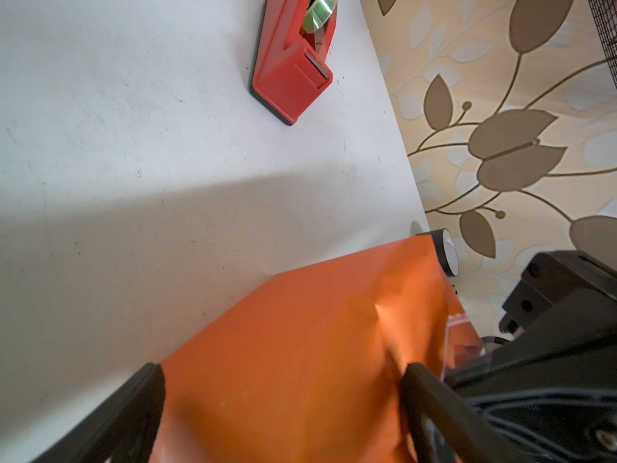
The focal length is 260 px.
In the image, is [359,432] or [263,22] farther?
[263,22]

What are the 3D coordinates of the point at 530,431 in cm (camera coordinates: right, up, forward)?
(8.6, -7.3, 10.9)

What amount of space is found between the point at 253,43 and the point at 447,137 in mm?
517

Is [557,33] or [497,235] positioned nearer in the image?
[557,33]

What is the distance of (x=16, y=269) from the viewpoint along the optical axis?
10.8cm

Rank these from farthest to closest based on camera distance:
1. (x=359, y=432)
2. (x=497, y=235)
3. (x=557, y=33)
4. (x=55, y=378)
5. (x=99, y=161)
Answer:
(x=497, y=235) > (x=557, y=33) > (x=99, y=161) > (x=55, y=378) > (x=359, y=432)

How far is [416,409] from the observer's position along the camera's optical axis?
8.8cm

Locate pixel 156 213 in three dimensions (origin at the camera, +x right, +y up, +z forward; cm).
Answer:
(-10.1, 1.1, 16.3)

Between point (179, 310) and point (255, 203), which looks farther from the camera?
point (255, 203)

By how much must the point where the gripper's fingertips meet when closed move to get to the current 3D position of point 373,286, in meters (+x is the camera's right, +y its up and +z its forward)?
(0.036, 0.029, 0.017)

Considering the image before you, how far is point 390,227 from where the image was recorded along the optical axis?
45.4cm

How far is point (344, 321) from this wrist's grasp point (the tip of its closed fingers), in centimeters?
3.0

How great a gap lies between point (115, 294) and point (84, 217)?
0.144ft

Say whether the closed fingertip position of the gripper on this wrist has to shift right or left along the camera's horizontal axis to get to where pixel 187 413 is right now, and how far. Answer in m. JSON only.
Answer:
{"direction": "left", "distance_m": 0.033}

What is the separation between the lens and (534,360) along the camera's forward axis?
112mm

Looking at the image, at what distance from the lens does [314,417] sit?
0.073 metres

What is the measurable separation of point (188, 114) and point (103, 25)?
0.230 ft

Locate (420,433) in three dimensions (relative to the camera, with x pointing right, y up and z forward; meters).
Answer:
(0.036, -0.060, 0.086)

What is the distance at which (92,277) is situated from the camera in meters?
0.130

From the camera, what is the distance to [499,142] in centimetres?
58.0

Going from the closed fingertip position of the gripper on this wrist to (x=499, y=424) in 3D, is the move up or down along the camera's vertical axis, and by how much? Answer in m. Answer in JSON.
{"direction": "down", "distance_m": 0.019}

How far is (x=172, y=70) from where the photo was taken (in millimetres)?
194

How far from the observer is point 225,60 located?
0.783ft

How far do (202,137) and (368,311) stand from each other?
17.9cm

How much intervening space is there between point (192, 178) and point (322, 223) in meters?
0.159

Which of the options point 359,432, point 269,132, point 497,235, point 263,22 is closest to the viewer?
point 359,432

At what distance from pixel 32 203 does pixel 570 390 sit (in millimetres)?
244
